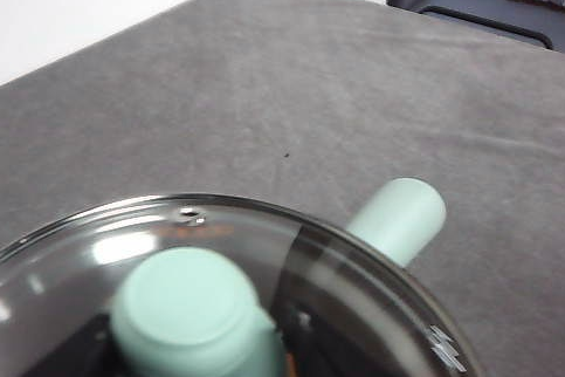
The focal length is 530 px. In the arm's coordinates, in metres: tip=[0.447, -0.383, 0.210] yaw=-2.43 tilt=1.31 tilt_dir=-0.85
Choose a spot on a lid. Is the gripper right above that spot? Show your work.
Lid: at (11, 313)
Where the gripper would land: (209, 321)
Gap right in the image ≈ -0.063 m
Gap up in the image ≈ 0.031 m
Image right, in the arm's axes = (cos(yaw), sin(yaw)) = (cos(-2.43), sin(-2.43)) = (-0.757, -0.653)
Image up, in the arm's axes = (-sin(yaw), cos(yaw)) = (0.653, -0.757)
Move = gap right × image right + gap up × image up = -0.063 × (-0.757, -0.653) + 0.031 × (0.653, -0.757) = (0.068, 0.018) m
Goal = tip + move = (0.447, -0.383) + (0.068, 0.018) = (0.515, -0.365) m
Length of the move = √(0.068² + 0.018²) = 0.070 m
Lined up (within 0.02 m)? 0.070 ≥ 0.02, so no
